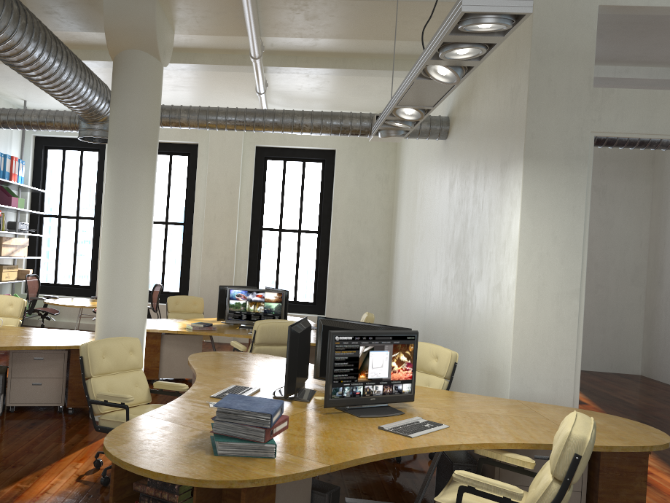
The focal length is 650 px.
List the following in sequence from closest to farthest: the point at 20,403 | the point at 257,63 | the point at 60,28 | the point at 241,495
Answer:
the point at 241,495, the point at 20,403, the point at 60,28, the point at 257,63

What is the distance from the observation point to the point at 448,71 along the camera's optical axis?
3890 mm

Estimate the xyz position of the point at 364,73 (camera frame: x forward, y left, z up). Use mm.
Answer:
(8944, -383, 2393)

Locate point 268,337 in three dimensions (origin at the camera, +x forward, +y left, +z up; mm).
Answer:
(7442, 762, -995)

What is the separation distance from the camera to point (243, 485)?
9.47ft

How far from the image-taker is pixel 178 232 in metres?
19.3

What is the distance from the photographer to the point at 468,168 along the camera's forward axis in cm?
789

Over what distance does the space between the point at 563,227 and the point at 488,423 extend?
7.60ft

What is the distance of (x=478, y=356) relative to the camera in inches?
277

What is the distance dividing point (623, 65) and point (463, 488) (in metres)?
7.08

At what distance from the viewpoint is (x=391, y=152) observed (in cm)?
1304

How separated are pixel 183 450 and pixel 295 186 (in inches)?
698

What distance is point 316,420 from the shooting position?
4.11m

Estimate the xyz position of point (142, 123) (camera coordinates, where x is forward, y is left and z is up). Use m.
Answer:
(6.19, 1.89, 1.27)

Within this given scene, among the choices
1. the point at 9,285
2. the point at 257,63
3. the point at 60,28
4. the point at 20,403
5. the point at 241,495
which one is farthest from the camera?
the point at 9,285

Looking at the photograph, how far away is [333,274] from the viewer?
42.4 feet

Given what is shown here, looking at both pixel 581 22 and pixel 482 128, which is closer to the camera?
pixel 581 22

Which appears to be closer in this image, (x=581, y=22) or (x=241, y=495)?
(x=241, y=495)

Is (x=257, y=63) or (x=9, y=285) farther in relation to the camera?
(x=9, y=285)

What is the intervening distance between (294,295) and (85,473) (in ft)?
28.2

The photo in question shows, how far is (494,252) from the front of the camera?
22.2ft

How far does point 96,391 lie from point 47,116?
6044 millimetres

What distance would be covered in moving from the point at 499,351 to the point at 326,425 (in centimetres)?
286
